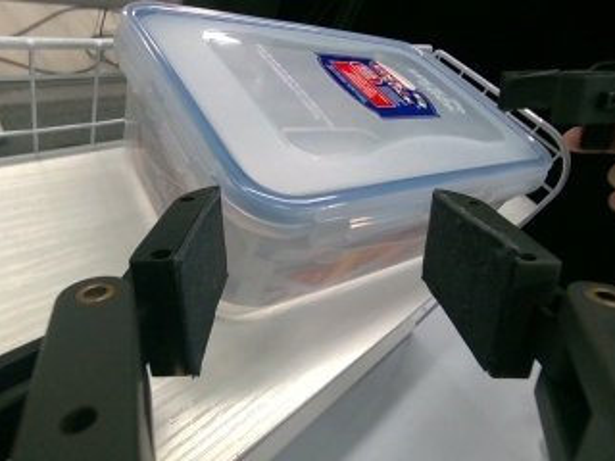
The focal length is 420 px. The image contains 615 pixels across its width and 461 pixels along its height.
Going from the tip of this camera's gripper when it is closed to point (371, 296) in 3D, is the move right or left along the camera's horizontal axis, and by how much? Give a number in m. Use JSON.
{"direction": "right", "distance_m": 0.023}

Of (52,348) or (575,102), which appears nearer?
(52,348)

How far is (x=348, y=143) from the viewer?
0.614 feet

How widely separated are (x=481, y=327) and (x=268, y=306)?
3.74 inches

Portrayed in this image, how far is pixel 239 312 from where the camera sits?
16.2 centimetres

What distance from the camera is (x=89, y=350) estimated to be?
60 mm

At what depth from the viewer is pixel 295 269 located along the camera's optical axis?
0.528ft

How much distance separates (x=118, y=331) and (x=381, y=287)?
0.15m

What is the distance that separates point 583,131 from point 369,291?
20.6cm

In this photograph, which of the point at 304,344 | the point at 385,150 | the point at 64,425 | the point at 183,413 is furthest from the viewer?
the point at 385,150

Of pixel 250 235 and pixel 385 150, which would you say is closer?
pixel 250 235

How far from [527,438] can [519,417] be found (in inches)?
0.85

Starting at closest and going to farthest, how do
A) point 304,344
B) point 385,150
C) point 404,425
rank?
point 304,344
point 385,150
point 404,425

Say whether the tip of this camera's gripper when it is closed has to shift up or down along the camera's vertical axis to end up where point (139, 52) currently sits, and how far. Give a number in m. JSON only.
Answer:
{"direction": "up", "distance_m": 0.083}

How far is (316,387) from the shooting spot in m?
0.15

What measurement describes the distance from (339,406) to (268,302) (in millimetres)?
252

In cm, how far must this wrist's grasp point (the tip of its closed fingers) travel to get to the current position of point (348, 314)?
8.1

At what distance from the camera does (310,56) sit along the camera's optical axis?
23.1cm

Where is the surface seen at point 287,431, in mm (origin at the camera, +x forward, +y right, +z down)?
(327, -16, 158)

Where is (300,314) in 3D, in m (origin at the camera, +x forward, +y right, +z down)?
(0.174, -0.003, 0.035)

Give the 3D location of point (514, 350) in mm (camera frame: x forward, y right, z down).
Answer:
(83, 41, 24)

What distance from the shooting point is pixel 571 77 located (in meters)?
0.22

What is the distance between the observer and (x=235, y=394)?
140 millimetres

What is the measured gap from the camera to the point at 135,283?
0.08m

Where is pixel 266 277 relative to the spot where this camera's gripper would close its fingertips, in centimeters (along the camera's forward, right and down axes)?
(4.4, -2.3, 1.6)

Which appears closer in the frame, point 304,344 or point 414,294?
point 304,344

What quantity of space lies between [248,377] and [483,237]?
0.314 ft
